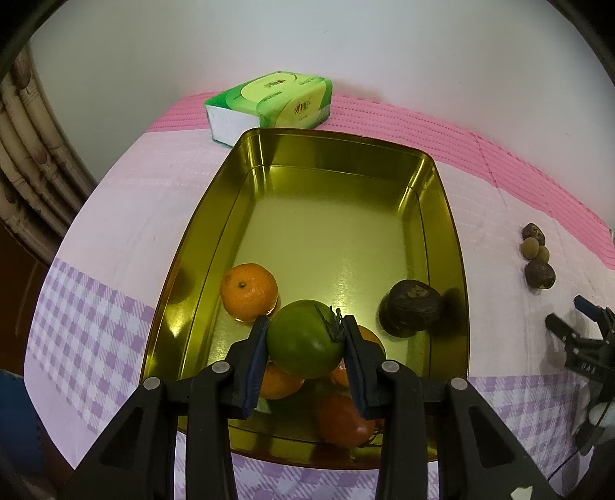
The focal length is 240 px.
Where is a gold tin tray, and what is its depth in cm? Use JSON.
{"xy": [338, 154], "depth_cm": 20.7}
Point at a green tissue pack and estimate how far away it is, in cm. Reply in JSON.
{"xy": [275, 102], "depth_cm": 19.8}
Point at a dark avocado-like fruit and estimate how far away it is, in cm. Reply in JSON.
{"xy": [411, 312], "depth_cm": 13.7}
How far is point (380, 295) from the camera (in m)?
0.169
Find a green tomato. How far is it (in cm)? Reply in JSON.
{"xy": [304, 340], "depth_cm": 9.2}
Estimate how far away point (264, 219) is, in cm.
19.9
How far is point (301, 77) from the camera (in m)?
0.232
